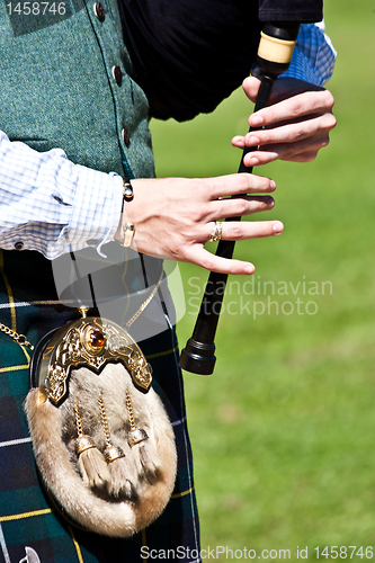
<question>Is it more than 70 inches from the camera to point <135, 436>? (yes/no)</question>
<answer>No</answer>
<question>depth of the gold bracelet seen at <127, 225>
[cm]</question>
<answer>88.8 centimetres</answer>
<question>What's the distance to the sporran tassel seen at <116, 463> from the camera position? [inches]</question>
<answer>36.5 inches</answer>
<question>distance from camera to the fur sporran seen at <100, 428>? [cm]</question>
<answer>93.5 centimetres</answer>
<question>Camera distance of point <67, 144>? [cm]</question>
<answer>89.9 centimetres</answer>
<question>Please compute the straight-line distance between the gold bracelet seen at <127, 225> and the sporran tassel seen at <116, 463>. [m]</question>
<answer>0.249 metres</answer>
